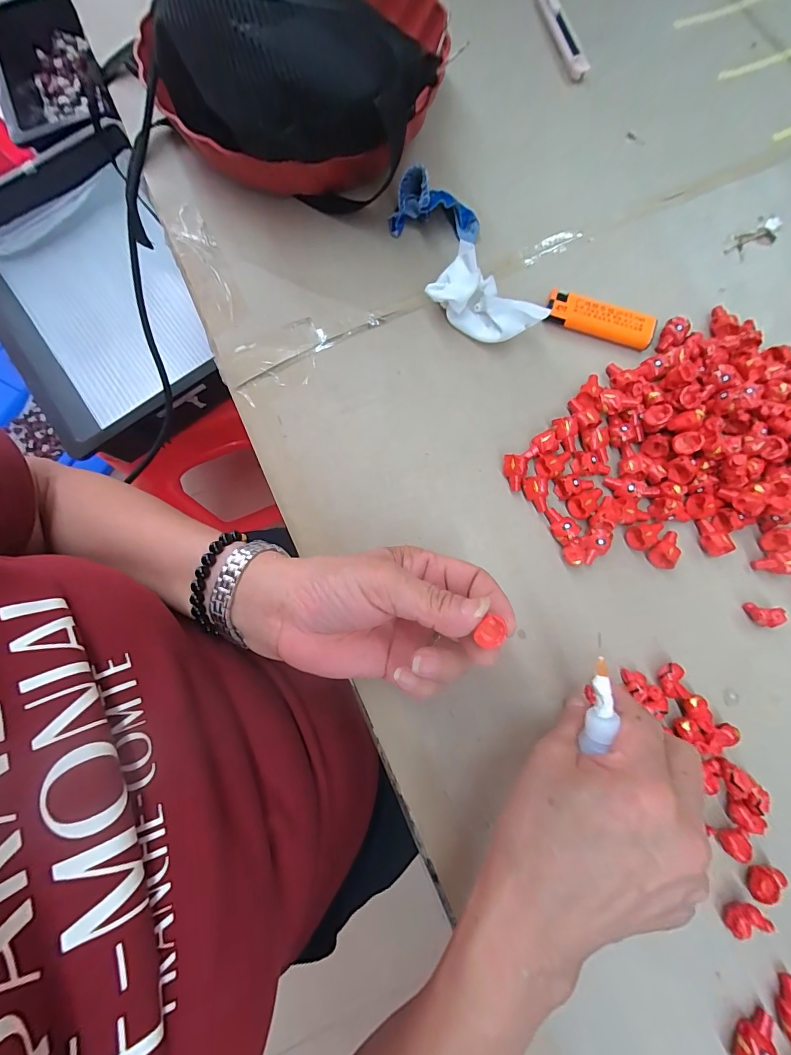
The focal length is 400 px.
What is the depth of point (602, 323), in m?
0.295
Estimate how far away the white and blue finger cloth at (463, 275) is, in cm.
30.2
